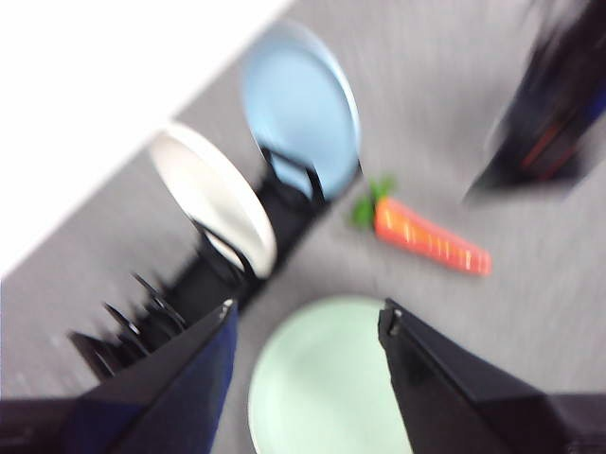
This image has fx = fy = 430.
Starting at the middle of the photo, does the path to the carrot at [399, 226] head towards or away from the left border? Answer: away from
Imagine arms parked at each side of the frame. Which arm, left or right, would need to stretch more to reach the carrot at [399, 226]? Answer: left
